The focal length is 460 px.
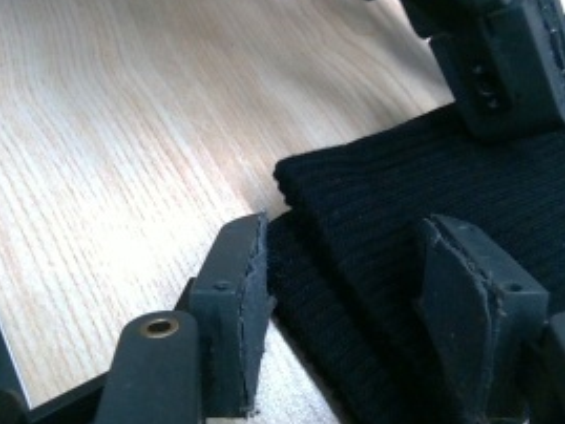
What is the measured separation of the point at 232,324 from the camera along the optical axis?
0.223 feet

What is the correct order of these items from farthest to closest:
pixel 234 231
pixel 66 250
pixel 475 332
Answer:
pixel 66 250, pixel 234 231, pixel 475 332

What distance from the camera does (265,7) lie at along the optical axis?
15.7cm

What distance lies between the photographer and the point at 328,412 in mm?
102

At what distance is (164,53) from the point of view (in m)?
0.145

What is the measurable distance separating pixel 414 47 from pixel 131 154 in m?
0.100

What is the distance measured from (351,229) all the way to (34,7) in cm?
12.7

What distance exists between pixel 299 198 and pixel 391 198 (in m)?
0.021

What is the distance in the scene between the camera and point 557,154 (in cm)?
11.2

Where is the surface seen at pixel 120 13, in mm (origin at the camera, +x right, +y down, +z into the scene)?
(-52, -64, 151)

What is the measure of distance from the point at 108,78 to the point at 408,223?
0.099m

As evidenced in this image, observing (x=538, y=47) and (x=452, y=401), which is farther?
(x=538, y=47)

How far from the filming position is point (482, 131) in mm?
107

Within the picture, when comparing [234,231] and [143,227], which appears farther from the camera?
[143,227]

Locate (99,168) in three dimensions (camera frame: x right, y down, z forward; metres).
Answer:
(-0.049, -0.012, 0.127)

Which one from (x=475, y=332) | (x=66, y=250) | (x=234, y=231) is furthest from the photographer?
(x=66, y=250)

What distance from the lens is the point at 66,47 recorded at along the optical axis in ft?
0.471

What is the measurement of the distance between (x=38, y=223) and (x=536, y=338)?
114mm

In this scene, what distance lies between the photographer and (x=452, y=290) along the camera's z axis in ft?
0.253

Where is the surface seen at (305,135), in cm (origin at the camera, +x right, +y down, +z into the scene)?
(0.7, -2.3, 13.6)

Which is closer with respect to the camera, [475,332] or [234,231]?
[475,332]

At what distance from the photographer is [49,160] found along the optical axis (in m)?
0.126
